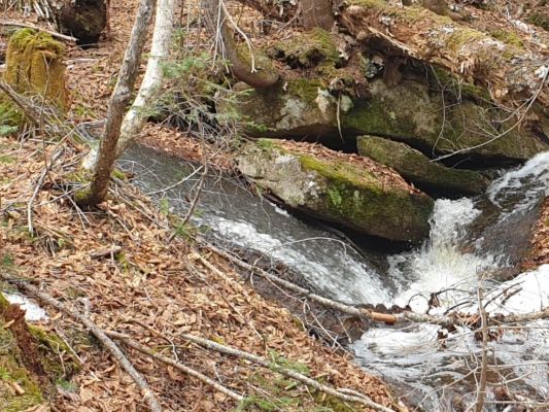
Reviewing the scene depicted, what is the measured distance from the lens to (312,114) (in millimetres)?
11497

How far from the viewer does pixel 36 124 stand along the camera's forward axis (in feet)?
30.3

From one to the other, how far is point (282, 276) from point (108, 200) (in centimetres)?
132

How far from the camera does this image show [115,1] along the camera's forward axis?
1615 cm

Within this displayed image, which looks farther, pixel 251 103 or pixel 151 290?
pixel 251 103

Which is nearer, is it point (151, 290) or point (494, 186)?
point (151, 290)

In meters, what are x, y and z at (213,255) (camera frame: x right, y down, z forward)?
(-0.40, 0.35, 8.05)

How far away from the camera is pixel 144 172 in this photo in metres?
9.77

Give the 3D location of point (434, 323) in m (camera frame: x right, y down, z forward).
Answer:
(1.07, 0.81, 7.41)

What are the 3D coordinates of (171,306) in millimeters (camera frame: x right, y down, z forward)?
(-575, 589, 6725)

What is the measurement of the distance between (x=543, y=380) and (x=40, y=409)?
10.9ft

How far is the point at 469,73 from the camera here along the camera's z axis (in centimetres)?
990

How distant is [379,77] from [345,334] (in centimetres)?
473

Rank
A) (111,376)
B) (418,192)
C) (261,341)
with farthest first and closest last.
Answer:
(418,192), (261,341), (111,376)

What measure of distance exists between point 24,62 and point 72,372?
219 inches

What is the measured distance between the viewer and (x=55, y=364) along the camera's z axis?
208 inches

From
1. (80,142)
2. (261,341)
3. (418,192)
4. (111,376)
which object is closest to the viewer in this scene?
(111,376)

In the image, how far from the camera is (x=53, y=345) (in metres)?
5.35

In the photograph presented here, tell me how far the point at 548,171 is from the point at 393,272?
273cm

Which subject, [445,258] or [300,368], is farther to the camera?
[445,258]

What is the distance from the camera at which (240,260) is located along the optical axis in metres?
8.12

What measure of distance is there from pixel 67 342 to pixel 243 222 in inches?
148

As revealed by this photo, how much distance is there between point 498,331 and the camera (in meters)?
7.56
